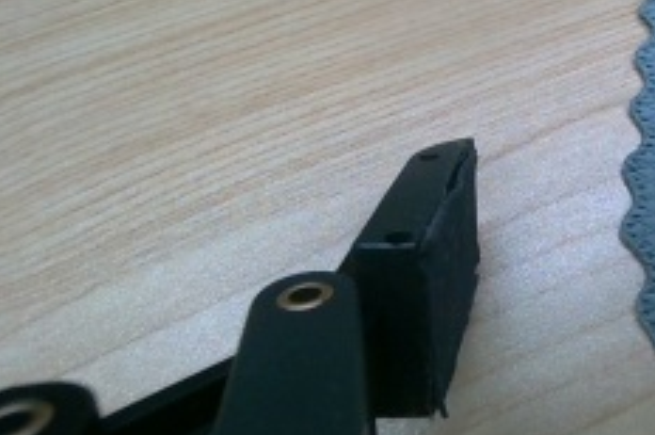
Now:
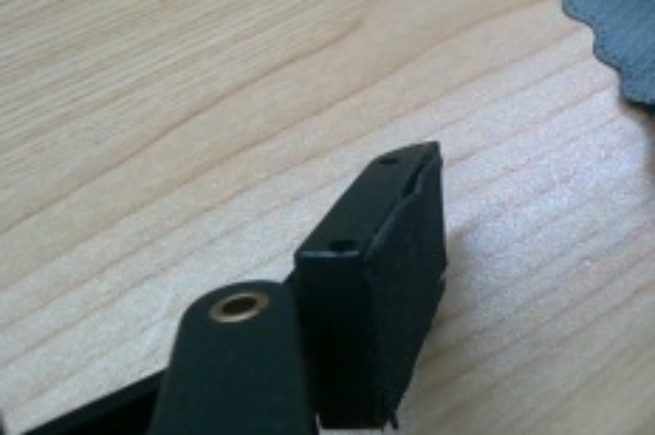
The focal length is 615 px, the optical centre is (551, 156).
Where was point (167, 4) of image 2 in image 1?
[477, 25]
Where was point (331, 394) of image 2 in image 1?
on the gripper
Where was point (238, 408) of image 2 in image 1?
on the gripper
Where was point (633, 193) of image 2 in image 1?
out of view
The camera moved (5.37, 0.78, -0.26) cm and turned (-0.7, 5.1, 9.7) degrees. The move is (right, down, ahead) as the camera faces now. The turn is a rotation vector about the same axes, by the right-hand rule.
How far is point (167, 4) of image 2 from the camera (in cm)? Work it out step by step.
Match in image 1: (477, 25)
Lens distortion: small
With the camera's turn undone = (477, 25) rotated by (0.7, -5.1, -9.7) degrees = (398, 34)
Disparity in x = 398 - 167 = 231 px
Pixels from centre = 398 - 551 = -153 px
Depth = (focal length · move right - pixels from centre · move ahead) / disparity = (615 · 5.37 - (-153) · (-0.26)) / 231 = (3302.55 - 39.78) / 231 = 3262.77 / 231 = 14.1 cm
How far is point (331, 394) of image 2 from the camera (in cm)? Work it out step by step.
Match in image 1: it moves with the camera, so can't triangulate
Depth ≈ 7.0 cm
